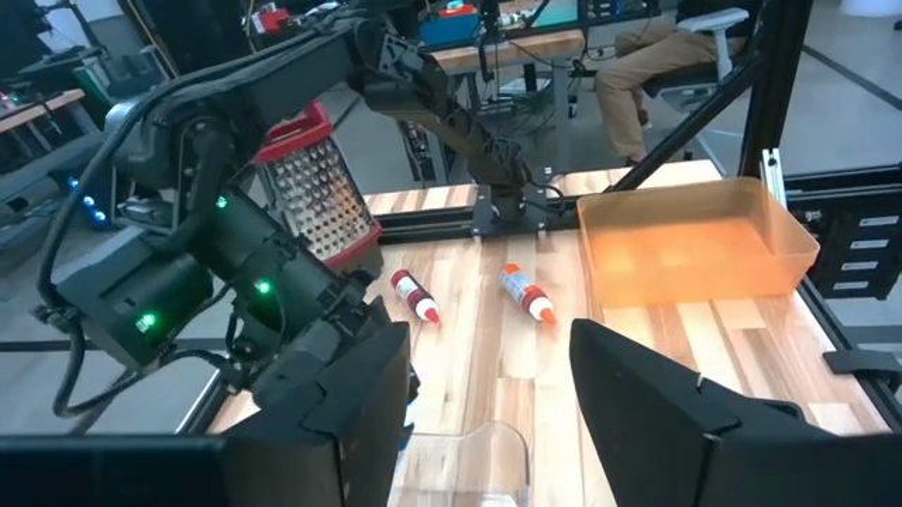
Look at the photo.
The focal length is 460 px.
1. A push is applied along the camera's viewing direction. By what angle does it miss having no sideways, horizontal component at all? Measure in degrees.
55
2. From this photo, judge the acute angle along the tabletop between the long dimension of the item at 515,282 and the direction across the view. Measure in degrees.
67
